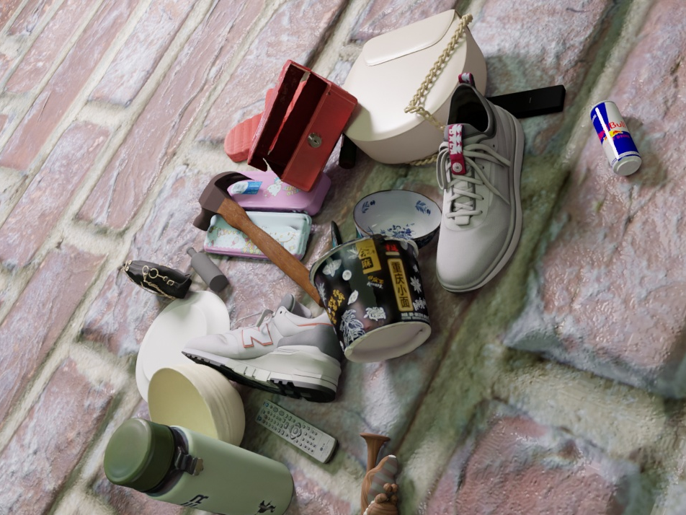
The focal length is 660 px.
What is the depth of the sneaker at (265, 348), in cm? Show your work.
Edges: (184, 346), (338, 384)
Physical span parallel to the image plane ≈ 20.9 cm
Span in the image = sqrt((338 - 184)^2 + (384 - 346)^2) = 159 px
Distance = focal length * physical span / span in the image = 660 * 20.9 / 159 = 86.8 cm
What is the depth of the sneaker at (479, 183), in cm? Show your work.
Edges: (470, 73), (466, 291)
Physical span parallel to the image plane ≈ 26.0 cm
Span in the image = sqrt((470 - 466)^2 + (291 - 73)^2) = 218 px
Distance = focal length * physical span / span in the image = 660 * 26.0 / 218 = 78.7 cm
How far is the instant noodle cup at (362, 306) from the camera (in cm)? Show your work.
Edges: (356, 239), (386, 360)
Physical span parallel to the image plane ≈ 14.7 cm
Span in the image = sqrt((386 - 356)^2 + (360 - 239)^2) = 125 px
Distance = focal length * physical span / span in the image = 660 * 14.7 / 125 = 77.6 cm
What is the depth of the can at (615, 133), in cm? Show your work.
Edges: (598, 102), (631, 174)
Physical span parallel to the image plane ≈ 9.1 cm
Span in the image = sqrt((631 - 598)^2 + (174 - 102)^2) = 79 px
Distance = focal length * physical span / span in the image = 660 * 9.1 / 79 = 76.0 cm
